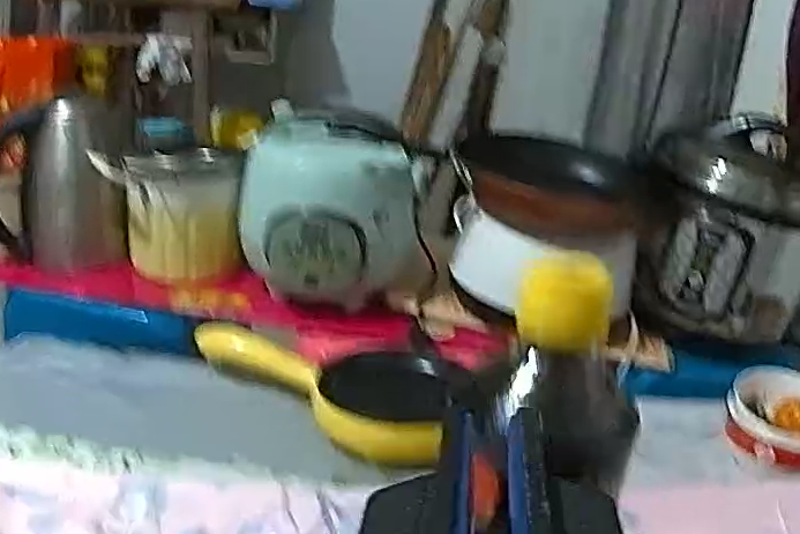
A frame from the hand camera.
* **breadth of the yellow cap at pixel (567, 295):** 0.034 metres
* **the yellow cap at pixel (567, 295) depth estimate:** 0.251 metres
